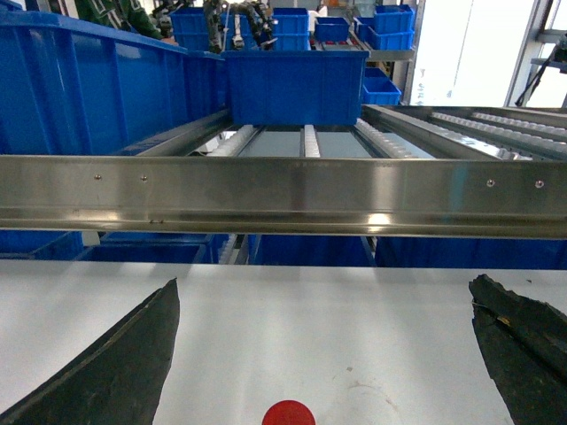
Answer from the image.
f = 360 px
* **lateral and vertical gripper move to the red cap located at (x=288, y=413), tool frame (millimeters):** 10 left, 154 down
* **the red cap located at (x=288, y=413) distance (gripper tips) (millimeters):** 165
